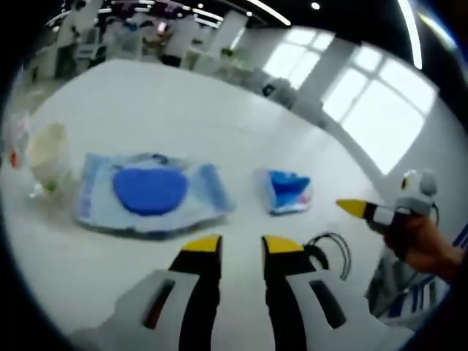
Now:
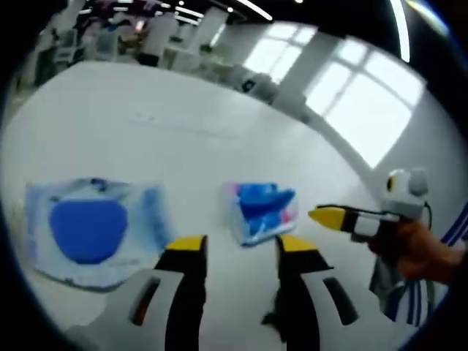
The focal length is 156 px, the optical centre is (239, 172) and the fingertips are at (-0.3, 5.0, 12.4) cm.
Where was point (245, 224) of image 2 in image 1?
[274, 196]
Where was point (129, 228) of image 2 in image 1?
[189, 192]
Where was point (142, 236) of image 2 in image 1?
[200, 198]
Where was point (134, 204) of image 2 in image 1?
[193, 175]
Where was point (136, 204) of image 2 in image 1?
[194, 175]
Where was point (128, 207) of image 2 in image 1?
[188, 176]
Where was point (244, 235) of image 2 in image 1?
[272, 206]
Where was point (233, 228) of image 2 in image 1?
[263, 199]
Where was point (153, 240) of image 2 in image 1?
[209, 200]
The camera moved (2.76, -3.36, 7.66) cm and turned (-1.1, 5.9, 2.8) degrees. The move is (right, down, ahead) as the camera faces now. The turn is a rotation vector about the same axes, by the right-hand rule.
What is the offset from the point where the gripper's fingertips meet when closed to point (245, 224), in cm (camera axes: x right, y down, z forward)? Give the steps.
In image 1: (274, 196)
Lens distortion: small
Corrected for the turn = (274, 196) rotated by (1.1, -5.9, -2.8) degrees = (258, 191)
Shift in y = 191 - 224 = -33 px
Pixels from centre = 191 - 172 = 19 px
Depth = (focal length * move down - pixels from centre * move ahead) / shift = (156 * (-3.36) - 19 * 7.66) / (-33) = (-524.16 - 145.54) / (-33) = -669.7 / (-33) = 20.3 cm
Right of the camera: about 0.8 cm
Down from the camera: about 7.1 cm
From the fingertips = (right, down, depth) - fingertips = (0.8, 7.1, 20.3) - (-0.3, 5.0, 12.4) = (1.1, 2.1, 7.9) cm
Would the fingertips close on that exact spot? no
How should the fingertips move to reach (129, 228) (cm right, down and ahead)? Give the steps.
In image 1: (189, 192)
Lens distortion: too large to triangulate
Depth: about 13.0 cm
Right of the camera: about -11.9 cm
Down from the camera: about 6.1 cm
From the fingertips = (right, down, depth) - fingertips = (-11.9, 6.1, 13.0) - (-0.3, 5.0, 12.4) = (-11.6, 1.1, 0.6) cm
Would the fingertips close on that exact spot? no
